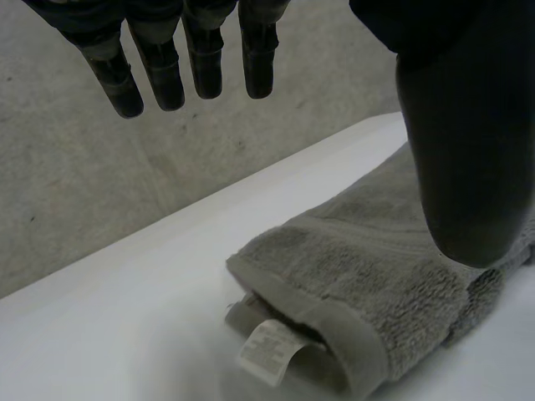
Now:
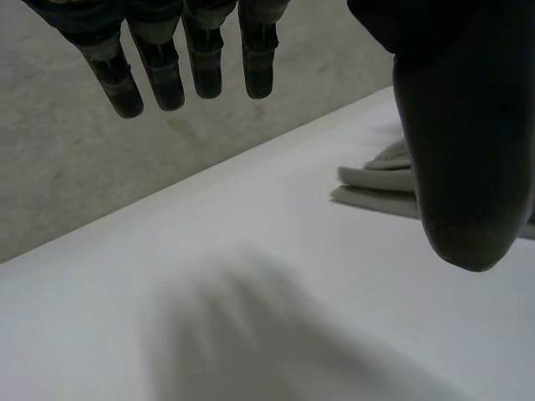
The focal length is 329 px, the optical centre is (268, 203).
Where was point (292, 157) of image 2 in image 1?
[275, 196]
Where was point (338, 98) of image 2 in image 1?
[318, 131]
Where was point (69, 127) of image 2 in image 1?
[46, 168]
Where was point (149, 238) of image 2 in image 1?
[130, 288]
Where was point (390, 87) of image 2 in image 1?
[367, 120]
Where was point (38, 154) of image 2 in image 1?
[13, 197]
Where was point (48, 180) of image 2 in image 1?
[22, 223]
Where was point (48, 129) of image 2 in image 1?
[23, 171]
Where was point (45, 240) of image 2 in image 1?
[18, 286]
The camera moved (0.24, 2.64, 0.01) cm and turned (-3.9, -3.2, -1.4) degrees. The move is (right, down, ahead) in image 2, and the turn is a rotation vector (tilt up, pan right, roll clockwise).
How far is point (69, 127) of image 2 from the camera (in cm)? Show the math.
Match in image 1: (46, 168)
Lens distortion: small
With the camera's turn undone = (46, 168) rotated by (3.9, 3.2, 1.4) degrees = (71, 142)
Parallax in y = 142 - 127 = 15 px
Pixels from centre = 142 - 203 = -61 px
Depth = (focal length * move down - pixels from centre * move ahead) / parallax = (329 * 2.64 - (-61) * 0.01) / 15 = (868.56 - (-0.61)) / 15 = 869.17 / 15 = 57.9 cm
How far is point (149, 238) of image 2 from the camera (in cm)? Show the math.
Match in image 1: (130, 288)
Lens distortion: small
With the camera's turn undone = (130, 288) rotated by (3.9, 3.2, 1.4) degrees = (151, 260)
Parallax in y = 260 - 238 = 22 px
Pixels from centre = 260 - 203 = 57 px
Depth = (focal length * move down - pixels from centre * move ahead) / parallax = (329 * 2.64 - 57 * 0.01) / 22 = (868.56 - 0.57) / 22 = 867.99 / 22 = 39.5 cm
